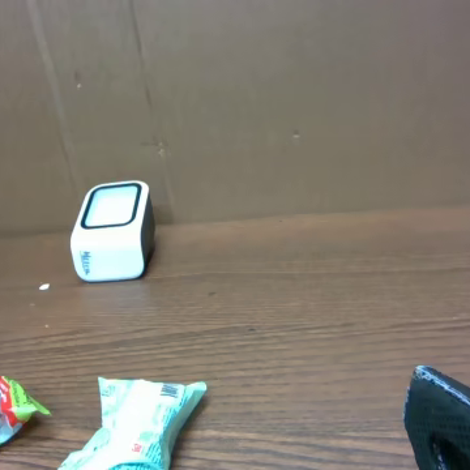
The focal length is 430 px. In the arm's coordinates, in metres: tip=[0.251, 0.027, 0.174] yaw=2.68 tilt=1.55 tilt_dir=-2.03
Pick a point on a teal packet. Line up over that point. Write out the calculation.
Teal packet: pixel (145, 406)
Going straight down, the gripper lands: below the image
Offset right in the image ≈ -0.060 m
Offset up in the image ≈ 0.138 m
Image right, in the arm's axes = (cos(yaw), sin(yaw)) = (cos(2.68), sin(2.68)) = (-0.895, 0.445)
Image up, in the arm's axes = (-sin(yaw), cos(yaw)) = (-0.445, -0.895)
Move = offset right × image right + offset up × image up = -0.060 × (-0.895, 0.445) + 0.138 × (-0.445, -0.895) = (-0.008, -0.150) m
New position = tip + move = (0.251, 0.027) + (-0.008, -0.150) = (0.243, -0.123) m
Distance to move = √((-0.008)² + (-0.150)²) = 0.150 m
Lined up before the move (within 0.02 m)? 0.150 ≥ 0.02, so no
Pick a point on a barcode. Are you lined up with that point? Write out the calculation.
Barcode: pixel (169, 389)
Going straight down, the gripper lands: below the image
Offset right in the image ≈ -0.044 m
Offset up in the image ≈ 0.152 m
Image right, in the arm's axes = (cos(yaw), sin(yaw)) = (cos(2.68), sin(2.68)) = (-0.895, 0.445)
Image up, in the arm's axes = (-sin(yaw), cos(yaw)) = (-0.445, -0.895)
Move = offset right × image right + offset up × image up = -0.044 × (-0.895, 0.445) + 0.152 × (-0.445, -0.895) = (-0.028, -0.156) m
New position = tip + move = (0.251, 0.027) + (-0.028, -0.156) = (0.223, -0.129) m
Distance to move = √((-0.028)² + (-0.156)²) = 0.158 m
Lined up (within 0.02 m)? 0.158 ≥ 0.02, so no
